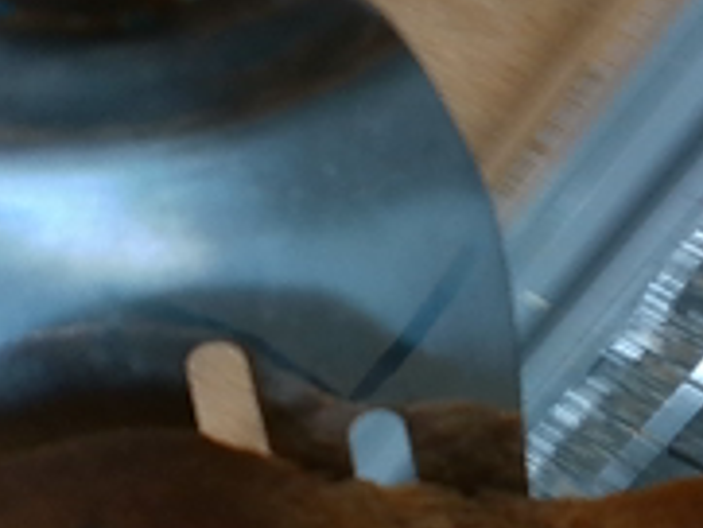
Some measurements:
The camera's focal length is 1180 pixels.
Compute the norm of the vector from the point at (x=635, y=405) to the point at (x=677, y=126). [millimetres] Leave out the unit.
76
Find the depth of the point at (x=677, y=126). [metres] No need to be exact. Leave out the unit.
0.31
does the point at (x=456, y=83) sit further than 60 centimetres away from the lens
No
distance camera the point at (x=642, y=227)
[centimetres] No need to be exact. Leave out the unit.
32
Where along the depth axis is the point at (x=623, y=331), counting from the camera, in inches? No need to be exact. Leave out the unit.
13
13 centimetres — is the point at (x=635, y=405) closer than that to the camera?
No
